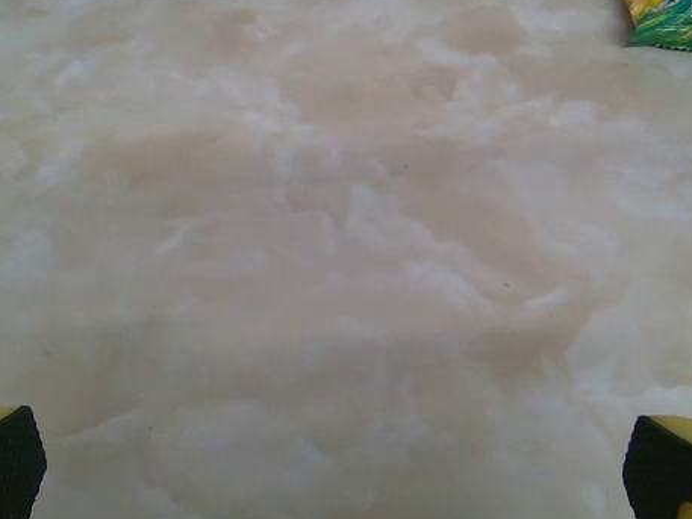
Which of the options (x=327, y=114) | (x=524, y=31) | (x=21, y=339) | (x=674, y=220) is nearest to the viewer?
(x=21, y=339)

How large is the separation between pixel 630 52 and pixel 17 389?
259 mm

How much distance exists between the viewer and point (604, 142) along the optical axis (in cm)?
21.7

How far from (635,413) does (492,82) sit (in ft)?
0.449

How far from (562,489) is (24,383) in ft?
0.477

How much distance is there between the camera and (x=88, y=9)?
271 mm

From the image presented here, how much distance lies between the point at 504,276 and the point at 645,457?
97mm

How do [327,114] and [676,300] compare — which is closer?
[676,300]

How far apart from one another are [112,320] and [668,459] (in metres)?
0.147

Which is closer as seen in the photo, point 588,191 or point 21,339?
point 21,339

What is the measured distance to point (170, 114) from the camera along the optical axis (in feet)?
0.751

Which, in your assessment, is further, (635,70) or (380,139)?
(635,70)

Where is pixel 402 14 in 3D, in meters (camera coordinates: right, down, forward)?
(0.025, -0.111, 0.265)

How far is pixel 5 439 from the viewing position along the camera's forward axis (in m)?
0.089

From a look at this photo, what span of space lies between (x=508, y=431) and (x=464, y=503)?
0.072 feet

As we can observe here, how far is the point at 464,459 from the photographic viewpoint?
154 millimetres

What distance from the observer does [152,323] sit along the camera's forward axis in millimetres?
176

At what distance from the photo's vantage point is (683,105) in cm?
22.9

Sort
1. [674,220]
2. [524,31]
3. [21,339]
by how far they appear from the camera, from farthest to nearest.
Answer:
1. [524,31]
2. [674,220]
3. [21,339]

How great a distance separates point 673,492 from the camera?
0.086 metres

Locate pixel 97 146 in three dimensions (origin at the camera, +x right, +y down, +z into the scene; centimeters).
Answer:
(-9.4, -4.3, 21.9)

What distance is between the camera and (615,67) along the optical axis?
0.242 meters

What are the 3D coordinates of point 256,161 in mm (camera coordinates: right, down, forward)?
(-32, -36, 214)
